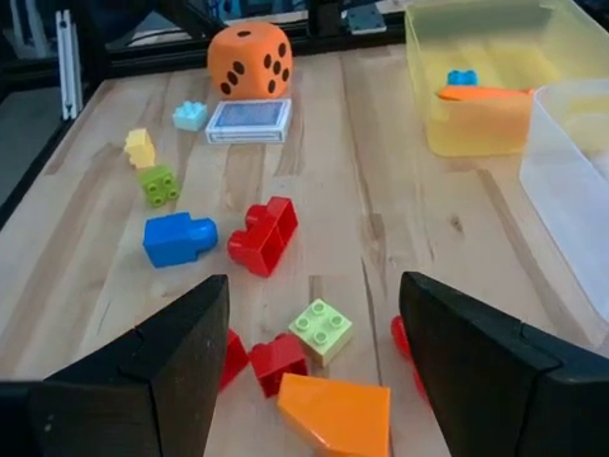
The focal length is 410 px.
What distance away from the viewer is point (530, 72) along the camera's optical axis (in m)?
0.518

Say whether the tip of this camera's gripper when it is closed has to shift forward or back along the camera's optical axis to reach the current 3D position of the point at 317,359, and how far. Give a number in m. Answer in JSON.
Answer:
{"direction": "forward", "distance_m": 0.165}

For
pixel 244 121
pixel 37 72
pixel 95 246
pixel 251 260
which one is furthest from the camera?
pixel 37 72

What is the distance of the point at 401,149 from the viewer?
0.440m

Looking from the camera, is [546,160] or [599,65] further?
[599,65]

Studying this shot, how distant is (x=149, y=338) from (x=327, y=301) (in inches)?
10.03

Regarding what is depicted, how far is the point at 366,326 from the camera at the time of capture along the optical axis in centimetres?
29.9

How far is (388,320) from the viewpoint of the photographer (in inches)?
11.86

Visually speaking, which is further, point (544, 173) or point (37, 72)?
point (37, 72)

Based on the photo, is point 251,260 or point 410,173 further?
point 410,173

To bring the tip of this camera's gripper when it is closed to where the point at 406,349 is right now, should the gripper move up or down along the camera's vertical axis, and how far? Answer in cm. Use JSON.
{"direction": "down", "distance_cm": 6.1}

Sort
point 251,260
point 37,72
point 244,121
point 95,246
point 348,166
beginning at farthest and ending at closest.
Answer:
point 37,72 → point 244,121 → point 348,166 → point 95,246 → point 251,260

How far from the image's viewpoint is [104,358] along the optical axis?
0.062 meters

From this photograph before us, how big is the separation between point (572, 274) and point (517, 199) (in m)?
0.085

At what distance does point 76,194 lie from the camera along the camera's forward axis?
1.437ft

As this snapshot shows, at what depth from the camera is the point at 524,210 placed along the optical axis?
36.3 cm

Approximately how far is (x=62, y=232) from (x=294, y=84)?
0.346 meters

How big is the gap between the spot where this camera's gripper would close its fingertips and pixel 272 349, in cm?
16.2

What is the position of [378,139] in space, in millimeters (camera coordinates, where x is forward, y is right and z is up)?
(456, 81, 98)

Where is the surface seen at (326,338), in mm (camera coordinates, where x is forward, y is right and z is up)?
(272, 14, -72)

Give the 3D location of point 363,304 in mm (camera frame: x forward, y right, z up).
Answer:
(312, 44, -57)

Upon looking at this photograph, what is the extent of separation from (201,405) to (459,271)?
0.927ft

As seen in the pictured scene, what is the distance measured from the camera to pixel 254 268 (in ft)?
1.095

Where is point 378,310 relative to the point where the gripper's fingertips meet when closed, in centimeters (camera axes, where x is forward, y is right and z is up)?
(19.8, 4.9, -4.2)

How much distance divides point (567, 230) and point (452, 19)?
1.259 ft

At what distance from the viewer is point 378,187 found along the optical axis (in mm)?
402

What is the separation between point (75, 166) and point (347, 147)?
0.322 metres
